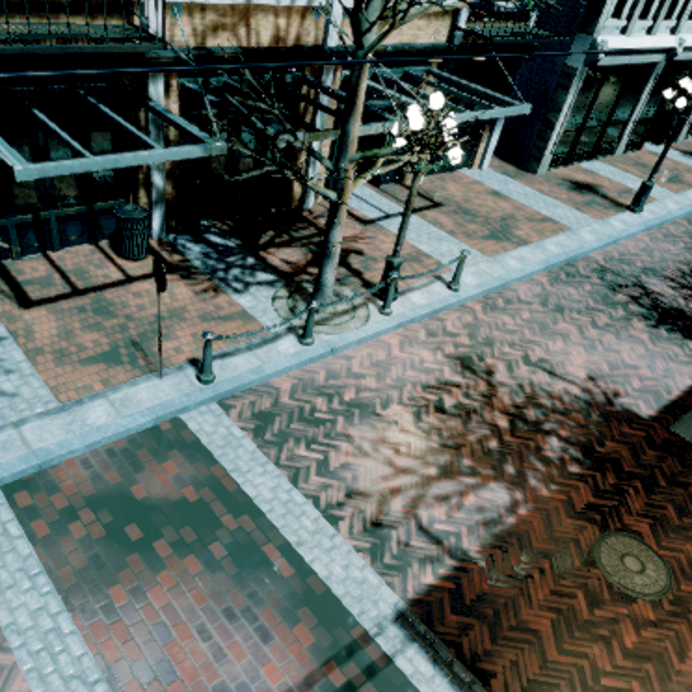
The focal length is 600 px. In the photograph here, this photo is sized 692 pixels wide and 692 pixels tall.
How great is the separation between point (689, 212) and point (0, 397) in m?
19.7

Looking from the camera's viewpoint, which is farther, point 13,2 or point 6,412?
point 13,2

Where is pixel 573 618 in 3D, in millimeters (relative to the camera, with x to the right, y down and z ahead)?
(2722, 3285, 7019)

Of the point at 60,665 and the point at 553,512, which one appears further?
the point at 553,512

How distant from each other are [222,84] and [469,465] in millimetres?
8434

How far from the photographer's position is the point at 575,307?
1342cm

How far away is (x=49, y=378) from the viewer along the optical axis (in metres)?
8.47

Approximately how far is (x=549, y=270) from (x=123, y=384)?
1034cm

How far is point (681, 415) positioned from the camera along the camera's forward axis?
35.6 feet

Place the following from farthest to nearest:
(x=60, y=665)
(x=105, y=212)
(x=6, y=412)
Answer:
(x=105, y=212) > (x=6, y=412) > (x=60, y=665)

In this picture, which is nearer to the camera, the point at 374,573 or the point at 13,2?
the point at 374,573

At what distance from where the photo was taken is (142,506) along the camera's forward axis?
7098 mm

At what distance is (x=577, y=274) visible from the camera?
14.8 m

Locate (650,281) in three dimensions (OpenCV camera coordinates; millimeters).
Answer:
(7267, -1453, 15164)

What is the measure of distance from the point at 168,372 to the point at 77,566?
3437mm

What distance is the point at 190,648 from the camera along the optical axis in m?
5.79

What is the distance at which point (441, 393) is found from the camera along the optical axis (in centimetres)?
1011

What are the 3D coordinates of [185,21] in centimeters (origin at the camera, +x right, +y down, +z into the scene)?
(-280, -550, 1073)

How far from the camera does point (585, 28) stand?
1771 cm

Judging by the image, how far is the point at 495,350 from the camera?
37.6 feet

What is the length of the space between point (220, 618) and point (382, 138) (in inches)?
518

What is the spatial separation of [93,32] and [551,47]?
45.5ft

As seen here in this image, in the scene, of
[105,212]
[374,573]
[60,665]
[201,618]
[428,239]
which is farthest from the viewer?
[428,239]
